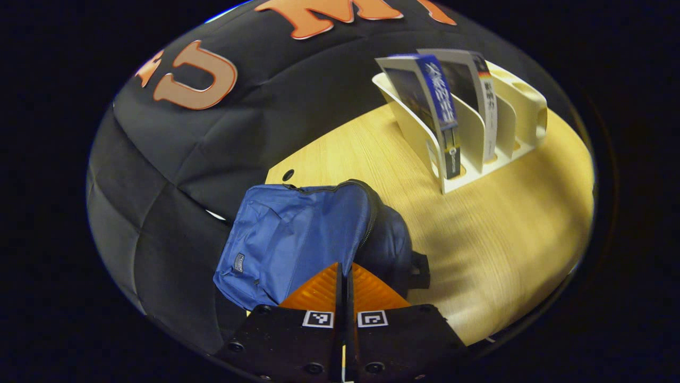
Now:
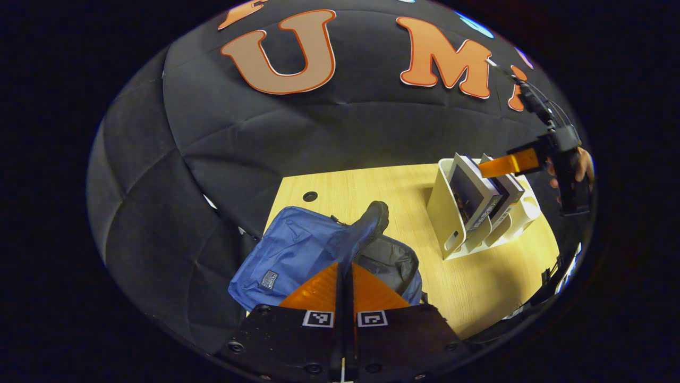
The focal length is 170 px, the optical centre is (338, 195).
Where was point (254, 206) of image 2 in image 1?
hidden
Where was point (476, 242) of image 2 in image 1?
[479, 154]
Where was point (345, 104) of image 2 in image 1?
[268, 82]
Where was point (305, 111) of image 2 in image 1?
[244, 104]
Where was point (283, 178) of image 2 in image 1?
[269, 170]
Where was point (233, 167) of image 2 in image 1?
[219, 177]
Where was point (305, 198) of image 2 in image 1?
[284, 178]
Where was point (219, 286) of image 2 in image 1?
hidden
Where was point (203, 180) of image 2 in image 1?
[201, 198]
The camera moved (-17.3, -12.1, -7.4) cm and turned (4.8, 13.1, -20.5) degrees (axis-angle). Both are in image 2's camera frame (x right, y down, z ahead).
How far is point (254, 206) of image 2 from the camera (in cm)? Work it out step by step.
Same point in image 1: hidden, so can't triangulate
Estimated depth ≈ 73.9 cm
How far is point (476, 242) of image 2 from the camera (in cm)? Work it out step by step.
Same point in image 1: (479, 154)
Lens distortion: too large to triangulate
Estimated depth ≈ 32.4 cm
